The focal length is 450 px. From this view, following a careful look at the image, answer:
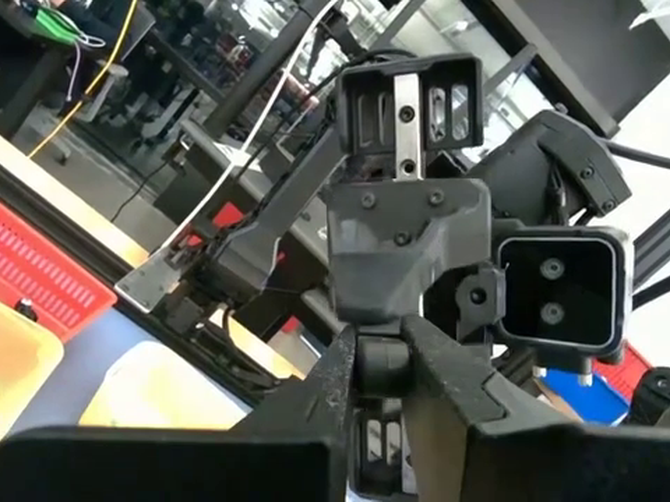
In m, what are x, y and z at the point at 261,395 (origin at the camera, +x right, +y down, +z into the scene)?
(-0.092, 0.179, 0.556)

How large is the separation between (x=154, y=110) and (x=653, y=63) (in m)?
3.24

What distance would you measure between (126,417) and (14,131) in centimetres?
193.0

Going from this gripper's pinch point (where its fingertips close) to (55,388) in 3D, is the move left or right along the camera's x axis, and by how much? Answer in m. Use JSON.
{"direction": "left", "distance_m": 0.244}

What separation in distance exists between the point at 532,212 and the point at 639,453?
0.22 m

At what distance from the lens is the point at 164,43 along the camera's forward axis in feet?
10.14

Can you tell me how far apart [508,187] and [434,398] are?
0.20m

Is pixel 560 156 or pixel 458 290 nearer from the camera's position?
pixel 458 290

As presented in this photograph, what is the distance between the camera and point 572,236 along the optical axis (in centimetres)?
18.1

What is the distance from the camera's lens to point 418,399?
7.7cm

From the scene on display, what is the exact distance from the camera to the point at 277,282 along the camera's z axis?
0.91 meters

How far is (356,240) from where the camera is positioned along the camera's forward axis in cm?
15.8

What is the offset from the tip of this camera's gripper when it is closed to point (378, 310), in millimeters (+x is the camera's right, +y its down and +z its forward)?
(4, -6, -2)

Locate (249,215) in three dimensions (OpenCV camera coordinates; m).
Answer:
(-0.104, -0.043, 0.544)

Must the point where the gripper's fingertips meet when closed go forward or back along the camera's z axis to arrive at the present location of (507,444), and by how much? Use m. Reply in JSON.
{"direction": "back", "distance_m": 0.061}

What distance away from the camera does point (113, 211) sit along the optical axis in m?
2.60

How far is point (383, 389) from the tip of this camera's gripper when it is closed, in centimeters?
2.1

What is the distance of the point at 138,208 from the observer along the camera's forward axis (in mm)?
2880

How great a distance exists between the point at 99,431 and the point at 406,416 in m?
0.06

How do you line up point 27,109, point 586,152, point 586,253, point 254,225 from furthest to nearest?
point 27,109 > point 254,225 > point 586,152 > point 586,253

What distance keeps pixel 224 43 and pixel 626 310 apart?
11.200ft

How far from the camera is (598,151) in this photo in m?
0.23

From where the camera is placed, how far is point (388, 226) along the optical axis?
16.4cm

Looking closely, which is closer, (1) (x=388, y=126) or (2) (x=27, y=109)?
(1) (x=388, y=126)

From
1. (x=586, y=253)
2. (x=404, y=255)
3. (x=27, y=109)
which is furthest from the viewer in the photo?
(x=27, y=109)

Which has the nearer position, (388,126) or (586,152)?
(388,126)

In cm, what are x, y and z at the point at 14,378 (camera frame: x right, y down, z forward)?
(-24.2, 9.6, 32.8)
